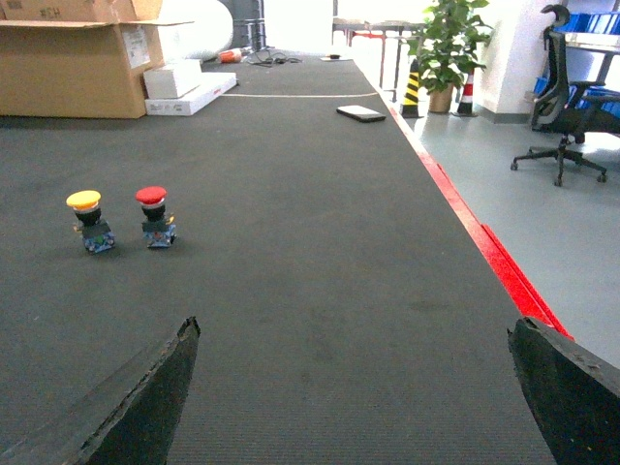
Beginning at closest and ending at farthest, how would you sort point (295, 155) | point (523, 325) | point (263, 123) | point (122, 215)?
point (523, 325) < point (122, 215) < point (295, 155) < point (263, 123)

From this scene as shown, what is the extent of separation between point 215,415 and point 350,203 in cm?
41.0

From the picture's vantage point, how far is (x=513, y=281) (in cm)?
45.3

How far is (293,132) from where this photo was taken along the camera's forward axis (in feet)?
3.255

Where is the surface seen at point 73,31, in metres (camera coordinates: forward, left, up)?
(1.038, 0.648, 0.560)

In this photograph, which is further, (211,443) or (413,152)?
(413,152)

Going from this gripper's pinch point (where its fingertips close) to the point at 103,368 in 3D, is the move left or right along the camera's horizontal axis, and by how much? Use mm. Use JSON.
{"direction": "left", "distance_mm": 194}

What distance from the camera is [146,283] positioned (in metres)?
0.441

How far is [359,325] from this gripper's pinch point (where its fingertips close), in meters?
0.293

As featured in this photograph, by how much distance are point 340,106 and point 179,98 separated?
0.499m

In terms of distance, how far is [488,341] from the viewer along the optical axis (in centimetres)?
37.0

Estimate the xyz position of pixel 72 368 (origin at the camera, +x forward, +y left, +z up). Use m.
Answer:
(0.338, 0.212, -0.112)

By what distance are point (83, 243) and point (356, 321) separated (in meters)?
0.366

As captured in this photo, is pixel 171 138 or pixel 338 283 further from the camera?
pixel 171 138

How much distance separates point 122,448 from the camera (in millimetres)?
68

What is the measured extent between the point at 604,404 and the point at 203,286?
407 millimetres

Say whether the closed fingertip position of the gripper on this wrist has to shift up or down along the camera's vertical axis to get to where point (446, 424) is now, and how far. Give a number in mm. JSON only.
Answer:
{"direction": "down", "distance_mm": 119}

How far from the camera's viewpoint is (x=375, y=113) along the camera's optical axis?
112.1cm

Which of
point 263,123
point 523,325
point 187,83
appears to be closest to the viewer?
point 523,325

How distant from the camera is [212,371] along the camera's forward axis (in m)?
0.337

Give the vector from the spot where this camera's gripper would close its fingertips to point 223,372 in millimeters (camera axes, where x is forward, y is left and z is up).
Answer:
(235, 89, -91)

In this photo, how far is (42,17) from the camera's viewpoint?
106.4 centimetres

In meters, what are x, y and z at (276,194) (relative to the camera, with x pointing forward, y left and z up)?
(0.663, 0.066, 0.079)

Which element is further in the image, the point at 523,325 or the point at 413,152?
the point at 413,152

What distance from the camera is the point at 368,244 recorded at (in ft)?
1.713

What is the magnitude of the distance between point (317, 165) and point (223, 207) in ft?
0.836

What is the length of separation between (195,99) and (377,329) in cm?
103.7
